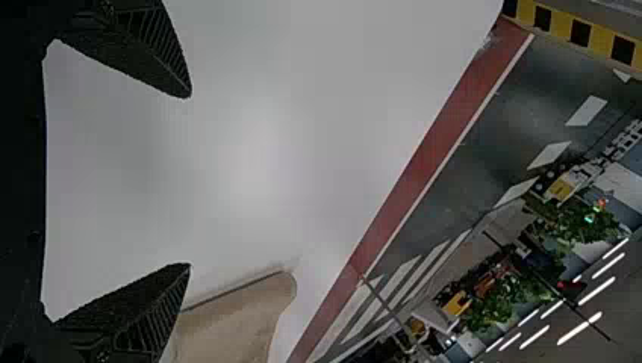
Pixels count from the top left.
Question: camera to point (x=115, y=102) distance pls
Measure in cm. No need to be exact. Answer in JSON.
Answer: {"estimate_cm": 21}

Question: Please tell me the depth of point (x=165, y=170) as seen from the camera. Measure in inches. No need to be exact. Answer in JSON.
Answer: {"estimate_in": 10}

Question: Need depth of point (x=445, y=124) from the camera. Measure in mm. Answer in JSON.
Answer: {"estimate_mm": 2507}

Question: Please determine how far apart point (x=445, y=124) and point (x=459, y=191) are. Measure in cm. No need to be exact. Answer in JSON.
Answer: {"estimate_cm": 167}

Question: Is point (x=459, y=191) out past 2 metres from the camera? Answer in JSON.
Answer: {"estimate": true}

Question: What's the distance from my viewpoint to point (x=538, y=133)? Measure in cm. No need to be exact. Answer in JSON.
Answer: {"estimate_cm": 443}

